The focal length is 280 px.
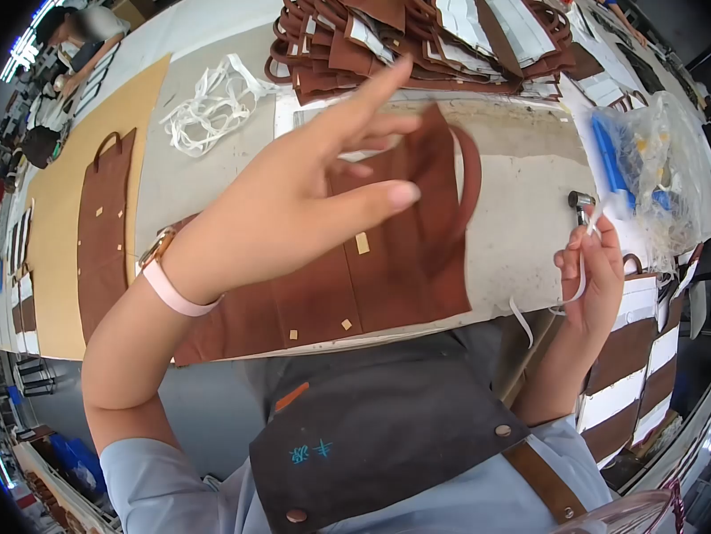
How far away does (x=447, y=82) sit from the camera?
0.36m

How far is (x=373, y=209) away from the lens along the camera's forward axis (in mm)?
129

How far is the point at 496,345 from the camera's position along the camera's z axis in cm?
43.7

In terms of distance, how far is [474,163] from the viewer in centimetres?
17.3

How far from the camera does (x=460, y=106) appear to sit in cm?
38.4

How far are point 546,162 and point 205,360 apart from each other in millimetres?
657

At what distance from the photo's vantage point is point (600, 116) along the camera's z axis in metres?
0.33

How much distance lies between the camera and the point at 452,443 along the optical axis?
0.610 ft

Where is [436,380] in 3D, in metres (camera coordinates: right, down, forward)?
(0.080, 0.112, 0.248)

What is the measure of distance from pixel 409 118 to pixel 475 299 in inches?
10.87

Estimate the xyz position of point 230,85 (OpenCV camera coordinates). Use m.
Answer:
(-0.241, -0.344, 0.397)

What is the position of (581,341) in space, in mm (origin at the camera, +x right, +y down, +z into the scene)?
(235, 76, 204)

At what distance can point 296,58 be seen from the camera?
13.98 inches

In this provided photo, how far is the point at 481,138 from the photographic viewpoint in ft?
1.25

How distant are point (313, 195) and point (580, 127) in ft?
1.97
